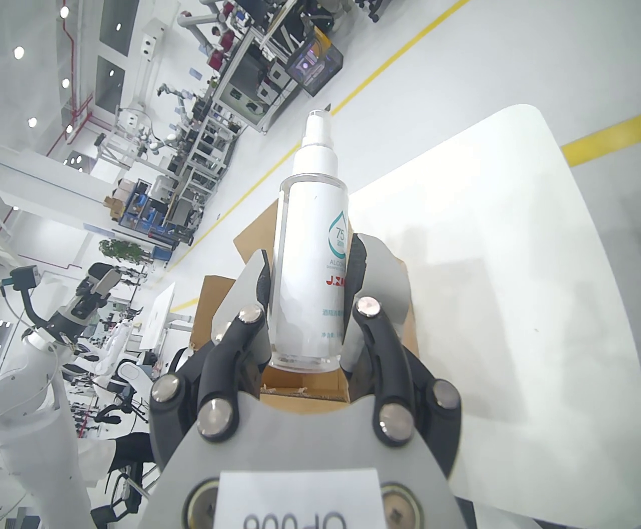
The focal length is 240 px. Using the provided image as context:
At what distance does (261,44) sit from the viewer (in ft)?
8.15

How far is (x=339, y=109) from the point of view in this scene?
2.21 m

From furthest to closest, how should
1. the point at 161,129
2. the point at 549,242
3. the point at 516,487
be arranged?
the point at 161,129 > the point at 549,242 > the point at 516,487

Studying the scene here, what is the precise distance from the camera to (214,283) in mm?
537

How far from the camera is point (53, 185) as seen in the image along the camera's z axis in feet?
16.85

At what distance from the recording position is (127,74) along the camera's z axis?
17.179ft

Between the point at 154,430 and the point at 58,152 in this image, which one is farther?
the point at 58,152

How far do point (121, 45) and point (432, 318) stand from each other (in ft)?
25.35

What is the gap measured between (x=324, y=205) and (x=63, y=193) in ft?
25.95

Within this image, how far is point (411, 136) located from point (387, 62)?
0.95 metres

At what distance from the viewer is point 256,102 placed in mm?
3375

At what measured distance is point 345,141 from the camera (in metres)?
1.95

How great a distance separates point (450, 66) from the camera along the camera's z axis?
1345 mm

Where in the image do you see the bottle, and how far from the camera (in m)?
(313, 211), 0.114 m

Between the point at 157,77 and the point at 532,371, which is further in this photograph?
the point at 157,77

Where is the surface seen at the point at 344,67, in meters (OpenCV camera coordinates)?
(0.341, -1.955, 2.406)

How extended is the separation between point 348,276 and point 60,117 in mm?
8991

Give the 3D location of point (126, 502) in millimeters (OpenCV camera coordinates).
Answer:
(-1513, 2024, 1722)
